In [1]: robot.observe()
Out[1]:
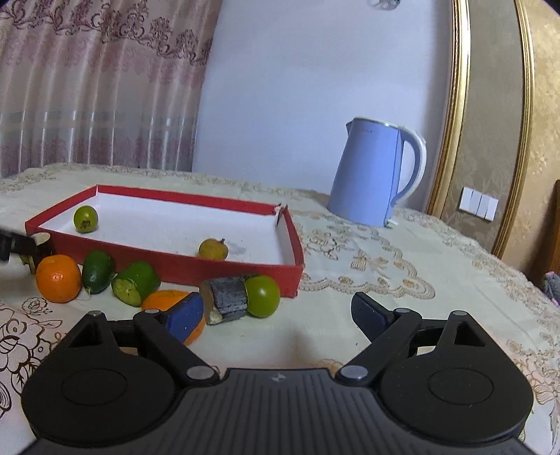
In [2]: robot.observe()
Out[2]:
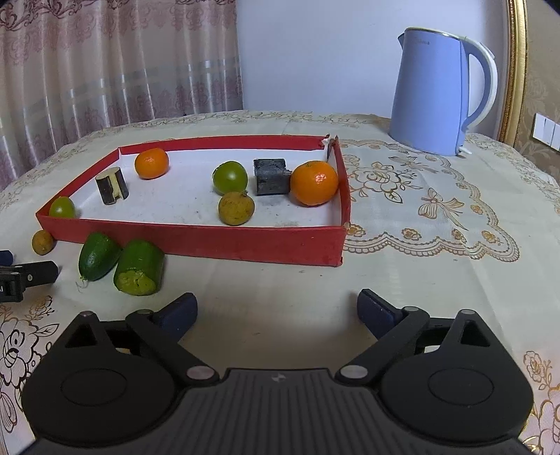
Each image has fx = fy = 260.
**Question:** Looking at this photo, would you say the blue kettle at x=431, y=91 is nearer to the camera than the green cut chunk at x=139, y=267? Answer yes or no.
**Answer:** No.

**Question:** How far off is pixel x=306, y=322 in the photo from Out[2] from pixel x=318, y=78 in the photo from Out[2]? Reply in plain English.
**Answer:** Roughly 1157 mm.

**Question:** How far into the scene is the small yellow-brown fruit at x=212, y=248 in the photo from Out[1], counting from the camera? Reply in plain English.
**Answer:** Close to 268 mm.

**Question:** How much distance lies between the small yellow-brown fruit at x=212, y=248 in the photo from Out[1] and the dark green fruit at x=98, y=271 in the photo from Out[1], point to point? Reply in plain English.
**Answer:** It comes to 120 mm.

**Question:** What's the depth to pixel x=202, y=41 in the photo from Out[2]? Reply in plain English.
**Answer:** 992 mm, roughly.

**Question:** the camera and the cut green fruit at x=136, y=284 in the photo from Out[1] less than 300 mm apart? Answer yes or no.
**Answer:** Yes.

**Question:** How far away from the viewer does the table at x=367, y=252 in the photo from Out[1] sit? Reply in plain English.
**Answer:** That's 395 mm.

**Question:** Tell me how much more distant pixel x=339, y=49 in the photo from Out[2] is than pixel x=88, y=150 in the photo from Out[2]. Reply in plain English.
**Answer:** It's 405 mm farther away.

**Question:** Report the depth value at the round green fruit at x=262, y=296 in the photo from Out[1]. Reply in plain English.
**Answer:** Roughly 204 mm.

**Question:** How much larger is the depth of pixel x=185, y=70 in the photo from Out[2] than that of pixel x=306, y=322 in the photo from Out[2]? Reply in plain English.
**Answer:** 856 mm.

